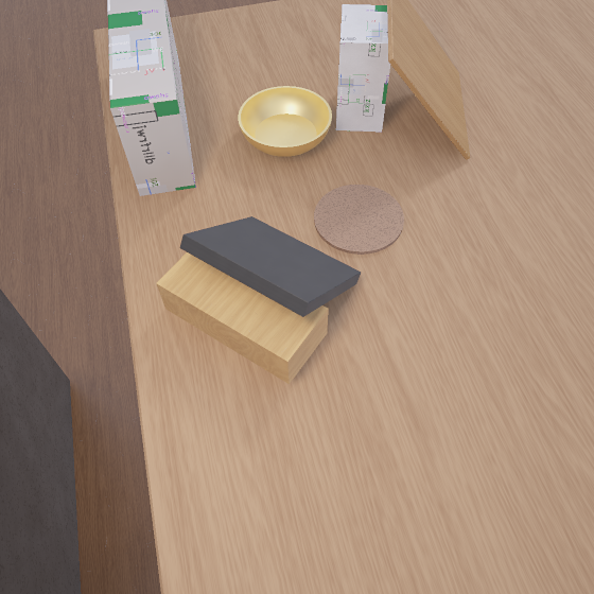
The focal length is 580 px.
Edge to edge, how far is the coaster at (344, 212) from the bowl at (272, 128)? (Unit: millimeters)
51mm.
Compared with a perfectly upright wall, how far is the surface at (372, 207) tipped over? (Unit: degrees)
90°.
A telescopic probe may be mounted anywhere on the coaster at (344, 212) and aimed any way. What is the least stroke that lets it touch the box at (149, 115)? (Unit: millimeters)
125mm.
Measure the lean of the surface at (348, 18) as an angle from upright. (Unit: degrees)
90°.
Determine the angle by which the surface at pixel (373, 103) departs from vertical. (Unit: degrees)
0°.
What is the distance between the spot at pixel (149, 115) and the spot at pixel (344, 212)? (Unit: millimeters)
200mm.
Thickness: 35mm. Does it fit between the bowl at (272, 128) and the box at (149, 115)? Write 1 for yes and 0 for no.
1
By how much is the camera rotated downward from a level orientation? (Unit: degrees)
56°.
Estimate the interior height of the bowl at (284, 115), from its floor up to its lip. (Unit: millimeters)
24mm.
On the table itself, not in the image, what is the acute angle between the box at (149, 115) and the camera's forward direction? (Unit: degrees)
10°.
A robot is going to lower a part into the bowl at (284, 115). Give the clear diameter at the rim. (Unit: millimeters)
93mm.
